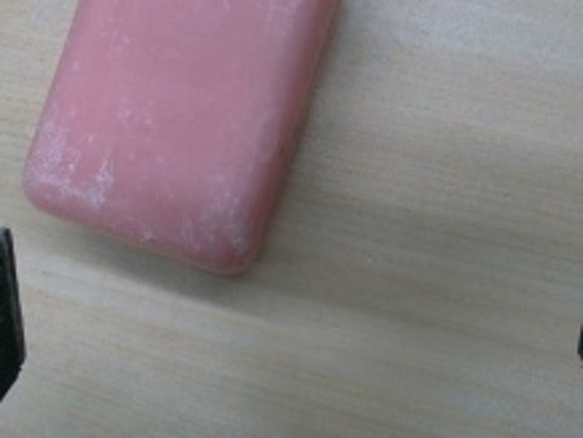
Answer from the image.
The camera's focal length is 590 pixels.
Q1. Depth-wise, point [377, 423] or the soap at [192, 76]: which comes first?
A1. The soap at [192, 76].

Q2. what is distance between point [221, 347] and the soap at [192, 76]
I need it in centimetres.
A2. 6.8 centimetres.

Q3. What's the distance from my viewpoint to point [533, 364]? I need it in centimetres.
A3. 14.1 centimetres.

Q4. How far does the camera sit from point [468, 65]? I need it in centimetres.
A4. 14.4 centimetres.

Q5. What's the distance to point [581, 173] from the camera position? I need it in centimetres.
A5. 14.1 centimetres.

Q6. Where along the depth axis is point [355, 366], counting from the camera? I need it in centimetres.
A6. 14.4 centimetres.

